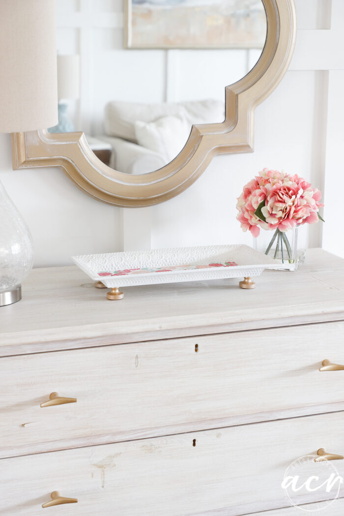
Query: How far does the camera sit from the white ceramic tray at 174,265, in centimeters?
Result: 171.0
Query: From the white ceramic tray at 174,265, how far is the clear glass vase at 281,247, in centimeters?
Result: 22.2
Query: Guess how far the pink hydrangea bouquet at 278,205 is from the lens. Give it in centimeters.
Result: 165.9
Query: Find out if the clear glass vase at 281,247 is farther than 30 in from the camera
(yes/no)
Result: Yes.
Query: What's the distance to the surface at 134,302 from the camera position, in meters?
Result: 1.566
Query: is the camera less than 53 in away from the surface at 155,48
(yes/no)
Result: No.
